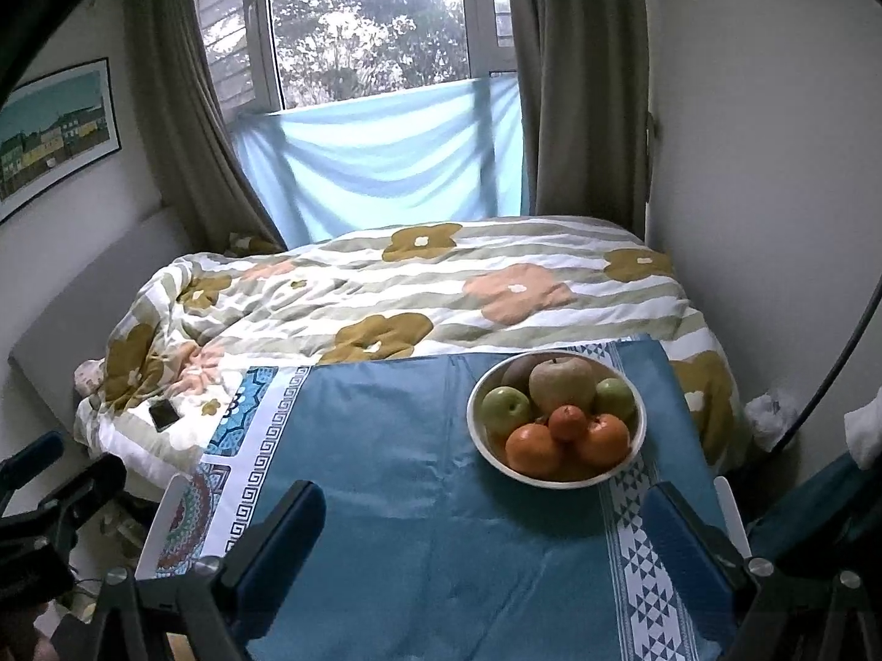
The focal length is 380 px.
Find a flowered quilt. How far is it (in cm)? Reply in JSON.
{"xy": [498, 284], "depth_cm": 102.0}
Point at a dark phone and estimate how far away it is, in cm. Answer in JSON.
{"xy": [164, 414], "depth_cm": 76.4}
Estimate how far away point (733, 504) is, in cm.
29.2
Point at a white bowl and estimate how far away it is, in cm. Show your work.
Location: (488, 447)
Opposite edges: (467, 419), (646, 419)
Span in pixels = 646 - 467 = 179 px
Real span ≈ 20.0 cm
Distance from the camera = focal length * real span / span in pixels = 380 * 20.0 / 179 = 42.5 cm
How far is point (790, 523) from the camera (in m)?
0.408
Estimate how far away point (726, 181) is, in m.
0.815
